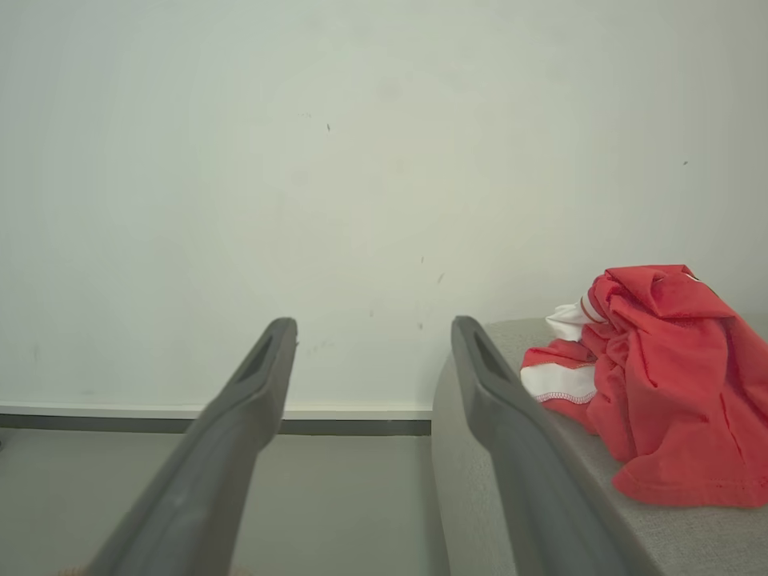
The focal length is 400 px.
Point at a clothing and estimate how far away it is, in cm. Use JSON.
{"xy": [683, 392], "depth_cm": 24.7}
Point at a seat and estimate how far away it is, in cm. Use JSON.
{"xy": [754, 527], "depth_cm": 23.9}
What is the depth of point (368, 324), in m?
0.718
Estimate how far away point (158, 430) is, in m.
0.827
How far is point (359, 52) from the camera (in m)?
0.541
